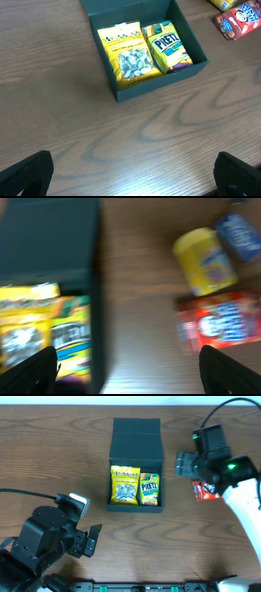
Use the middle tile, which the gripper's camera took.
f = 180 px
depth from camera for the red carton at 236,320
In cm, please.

About 25 cm

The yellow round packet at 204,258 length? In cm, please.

About 9 cm

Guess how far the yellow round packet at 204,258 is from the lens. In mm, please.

About 249 mm

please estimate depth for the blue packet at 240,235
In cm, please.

About 28 cm

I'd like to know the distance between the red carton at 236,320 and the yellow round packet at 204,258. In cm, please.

About 10 cm

